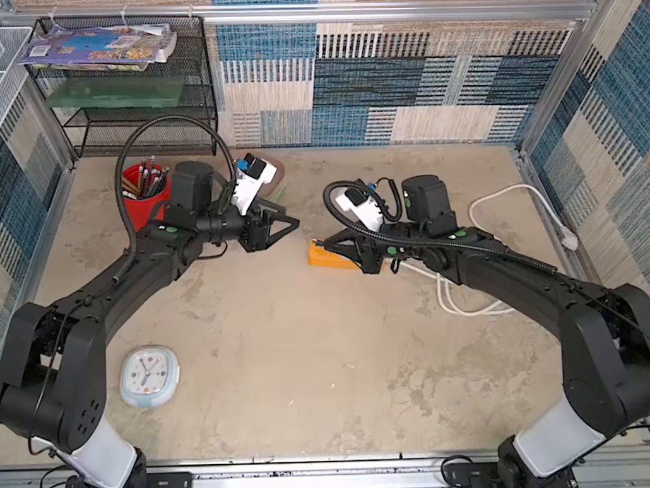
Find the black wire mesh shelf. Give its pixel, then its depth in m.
(168, 105), 0.951 m
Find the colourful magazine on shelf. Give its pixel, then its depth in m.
(132, 47), 0.830 m
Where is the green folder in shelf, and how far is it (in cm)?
(75, 91), 100.8 cm
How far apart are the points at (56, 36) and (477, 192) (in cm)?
97.1
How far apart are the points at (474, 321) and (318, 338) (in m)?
0.30
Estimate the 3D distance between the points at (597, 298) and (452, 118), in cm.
78.4
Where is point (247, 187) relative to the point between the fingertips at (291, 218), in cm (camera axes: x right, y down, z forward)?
-7.1, -5.2, -7.7
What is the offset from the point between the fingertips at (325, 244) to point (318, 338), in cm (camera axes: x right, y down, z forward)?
-0.6, 18.8, 7.6
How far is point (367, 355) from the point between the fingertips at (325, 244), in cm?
23.1
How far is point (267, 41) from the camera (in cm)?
104.0
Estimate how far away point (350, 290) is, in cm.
98.0
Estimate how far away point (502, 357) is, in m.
0.89
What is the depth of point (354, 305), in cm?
96.0
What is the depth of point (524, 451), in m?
0.65
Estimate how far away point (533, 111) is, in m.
1.19
